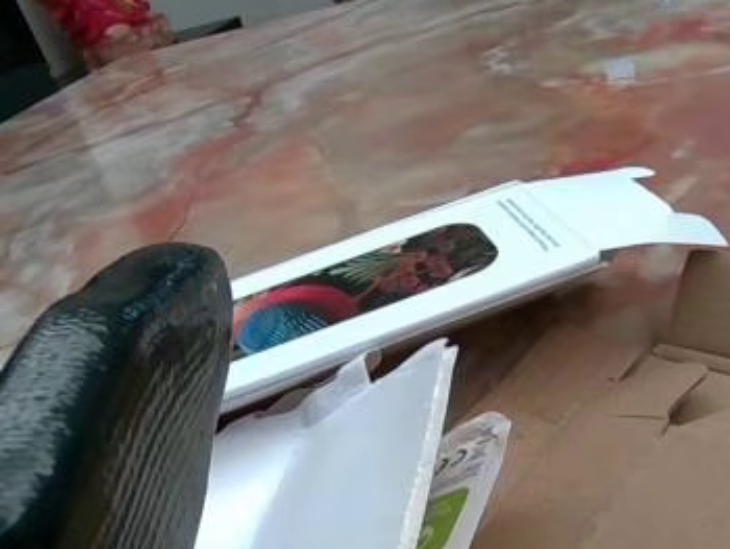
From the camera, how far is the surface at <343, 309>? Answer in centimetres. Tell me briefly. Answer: About 23.0 centimetres.
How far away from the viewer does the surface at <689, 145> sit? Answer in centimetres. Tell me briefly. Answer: 33.1 centimetres or so.
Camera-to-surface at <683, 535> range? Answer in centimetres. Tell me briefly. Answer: Depth: 15.4 centimetres.
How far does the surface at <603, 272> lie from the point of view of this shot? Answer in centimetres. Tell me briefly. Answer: Approximately 26.0 centimetres.
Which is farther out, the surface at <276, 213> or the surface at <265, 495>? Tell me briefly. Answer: Looks like the surface at <276, 213>.
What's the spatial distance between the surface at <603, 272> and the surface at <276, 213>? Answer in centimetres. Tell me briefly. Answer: Straight line: 18.7 centimetres.
